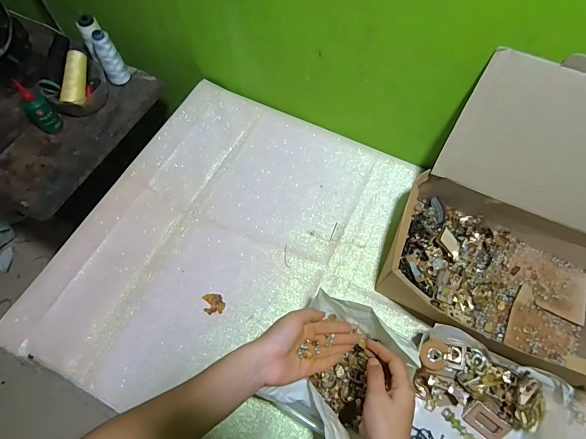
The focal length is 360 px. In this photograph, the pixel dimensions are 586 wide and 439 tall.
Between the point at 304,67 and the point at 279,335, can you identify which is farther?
the point at 304,67

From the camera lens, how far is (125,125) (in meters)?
0.749

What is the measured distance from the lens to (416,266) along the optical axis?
0.555 m

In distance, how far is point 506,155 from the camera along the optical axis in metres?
0.525

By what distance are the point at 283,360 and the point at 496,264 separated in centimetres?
41.0

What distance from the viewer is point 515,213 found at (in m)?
0.563

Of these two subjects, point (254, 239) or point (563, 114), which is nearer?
point (563, 114)

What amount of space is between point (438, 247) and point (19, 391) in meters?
1.398

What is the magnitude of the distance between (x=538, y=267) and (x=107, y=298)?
0.718 m

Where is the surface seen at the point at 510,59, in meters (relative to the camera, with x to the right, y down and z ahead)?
(0.275, -0.203, 0.459)

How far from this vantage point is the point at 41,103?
2.192ft

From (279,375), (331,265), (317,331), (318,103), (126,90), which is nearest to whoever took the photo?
(279,375)

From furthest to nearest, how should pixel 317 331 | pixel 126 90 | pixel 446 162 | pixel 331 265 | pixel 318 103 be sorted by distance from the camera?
pixel 126 90
pixel 318 103
pixel 331 265
pixel 446 162
pixel 317 331

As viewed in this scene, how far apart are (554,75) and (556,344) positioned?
1.284ft

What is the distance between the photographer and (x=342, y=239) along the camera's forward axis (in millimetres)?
641

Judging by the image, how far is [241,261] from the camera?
0.621 m

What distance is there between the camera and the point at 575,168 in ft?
1.651

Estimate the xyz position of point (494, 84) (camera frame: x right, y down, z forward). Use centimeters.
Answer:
(26.7, -18.0, 48.1)

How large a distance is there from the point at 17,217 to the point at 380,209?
1365 mm

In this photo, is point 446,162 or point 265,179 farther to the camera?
point 265,179

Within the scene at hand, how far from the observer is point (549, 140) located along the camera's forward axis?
0.498 metres

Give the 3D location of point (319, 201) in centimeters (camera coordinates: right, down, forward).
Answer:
(4.9, -3.4, 67.1)

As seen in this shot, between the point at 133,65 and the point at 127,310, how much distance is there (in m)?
0.559
